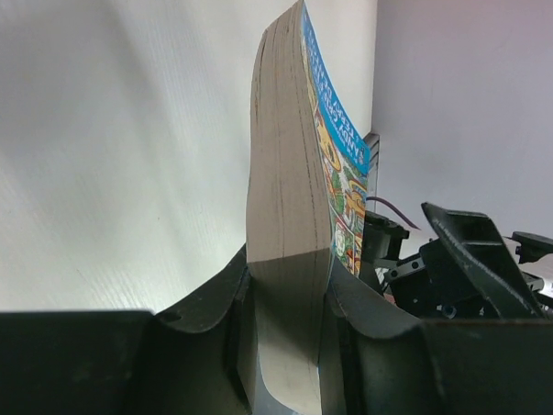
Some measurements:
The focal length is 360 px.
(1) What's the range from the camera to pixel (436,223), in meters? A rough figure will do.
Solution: 0.22 meters.
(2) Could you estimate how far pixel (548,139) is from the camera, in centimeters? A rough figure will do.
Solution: 65 centimeters.
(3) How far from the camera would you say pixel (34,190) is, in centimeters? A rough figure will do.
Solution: 24 centimeters.
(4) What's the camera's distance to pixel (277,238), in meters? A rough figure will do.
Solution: 0.10 meters.
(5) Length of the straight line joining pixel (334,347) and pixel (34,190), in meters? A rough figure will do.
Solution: 0.25 meters.
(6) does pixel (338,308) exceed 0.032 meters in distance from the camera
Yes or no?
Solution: Yes.
